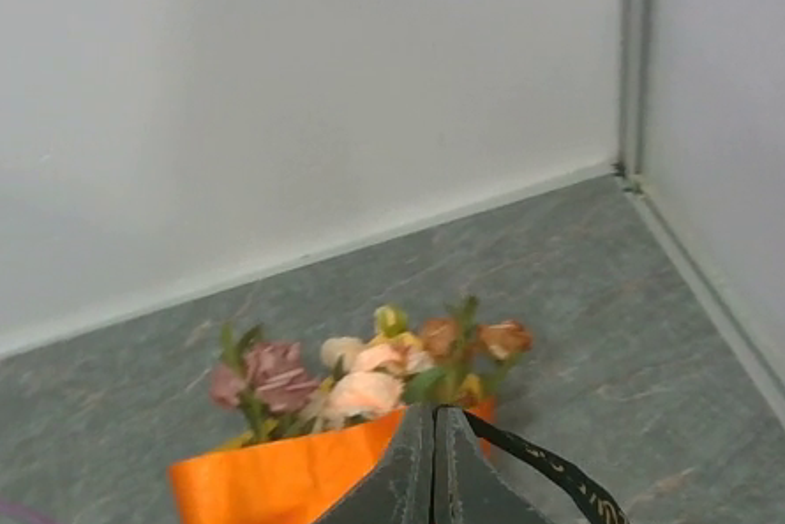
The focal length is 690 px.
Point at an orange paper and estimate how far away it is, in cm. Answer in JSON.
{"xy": [258, 493], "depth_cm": 50.4}
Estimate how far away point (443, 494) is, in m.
0.096
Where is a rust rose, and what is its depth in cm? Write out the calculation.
Pixel: (505, 337)
Edges: (483, 347), (526, 329)
Size in pixels = √((526 − 483)² + (347 − 329)²) = 47 px
Actual size ≈ 4.1 cm
Distance from the camera = focal length × actual size / size in pixels = 690 × 4.1 / 47 = 60.2 cm
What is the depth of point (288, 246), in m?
0.786
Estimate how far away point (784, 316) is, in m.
0.594
